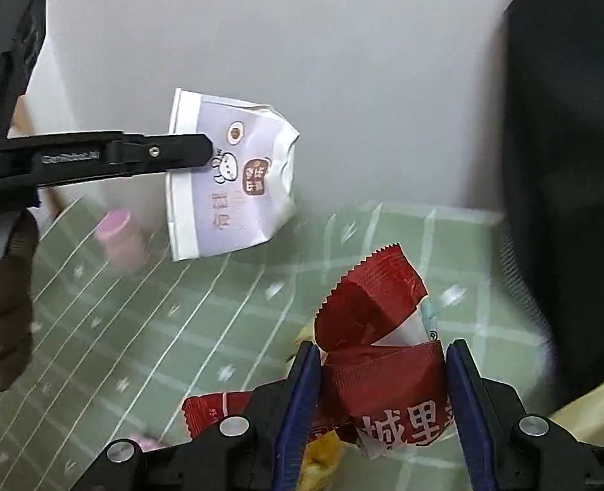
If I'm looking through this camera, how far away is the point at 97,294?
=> 45.2 centimetres
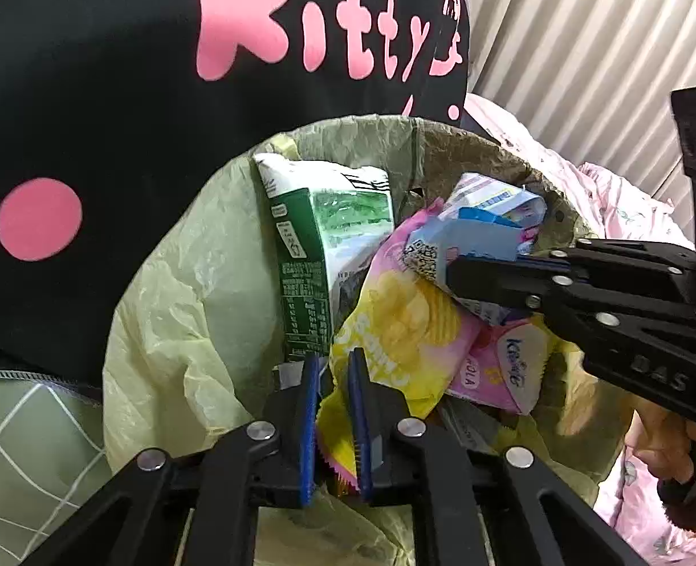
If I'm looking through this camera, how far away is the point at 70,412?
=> 13.3 centimetres
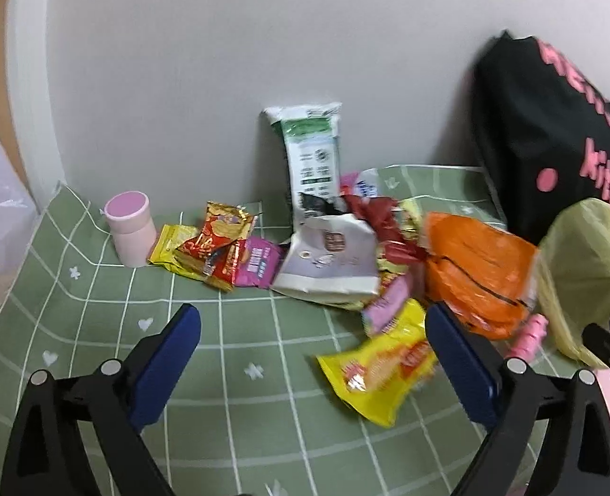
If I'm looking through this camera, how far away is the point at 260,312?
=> 26.1 centimetres
